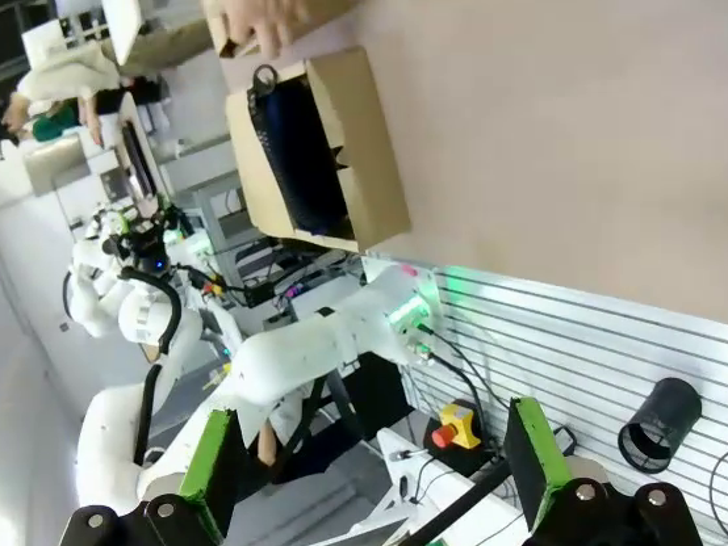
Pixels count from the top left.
Give the 3D distance separating the point at (x=563, y=29) and the box near (x=367, y=154). (in centimetres) Number only.
28.5
What's the range from the camera to the point at (x=605, y=390) (centimetres)? Number only.
63.1
Is the point at (x=701, y=168) or is the point at (x=426, y=210) the farther one from the camera?
point at (x=426, y=210)
What distance separates the box near (x=367, y=154) from the camera (centimetres)? Number only.
56.3
Who's farther from the camera here, the point at (x=122, y=495) or the point at (x=293, y=515)?
point at (x=293, y=515)
Which one is deeper in the image, the point at (x=563, y=29) or the point at (x=124, y=486)?
point at (x=124, y=486)
If you measured straight from the point at (x=122, y=495) to the point at (x=426, y=210) with a ruler, what would you get (centimetres)? Number only.
66.1
